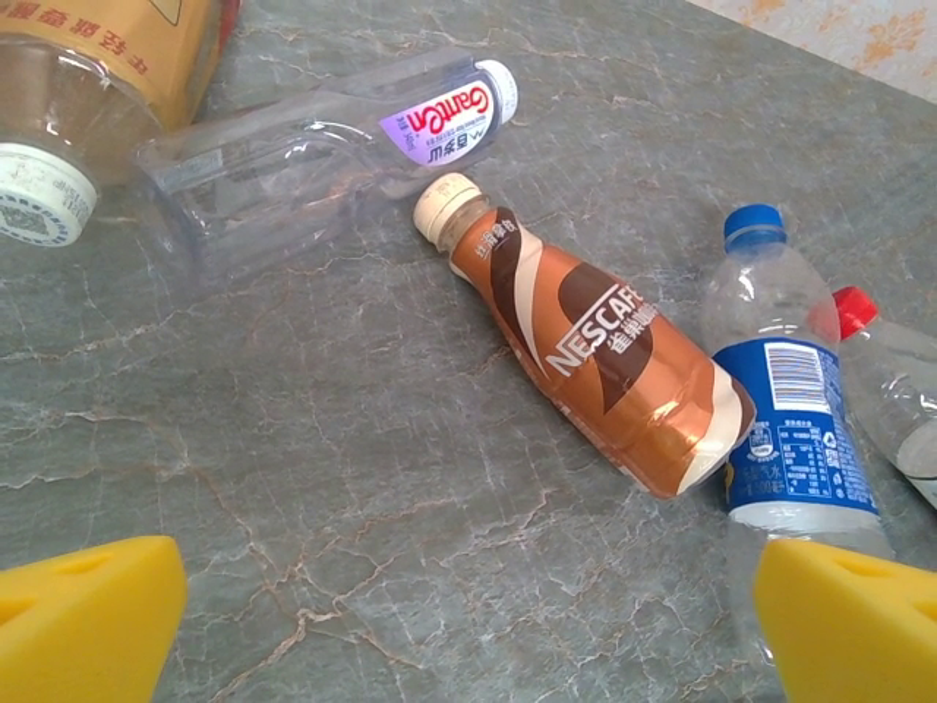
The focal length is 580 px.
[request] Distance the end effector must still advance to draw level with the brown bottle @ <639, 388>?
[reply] 11.7 cm
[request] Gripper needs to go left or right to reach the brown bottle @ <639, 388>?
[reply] Right
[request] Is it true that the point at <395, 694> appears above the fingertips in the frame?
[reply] No
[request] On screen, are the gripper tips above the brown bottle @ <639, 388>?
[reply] No
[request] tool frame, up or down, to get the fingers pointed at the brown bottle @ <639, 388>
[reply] Down
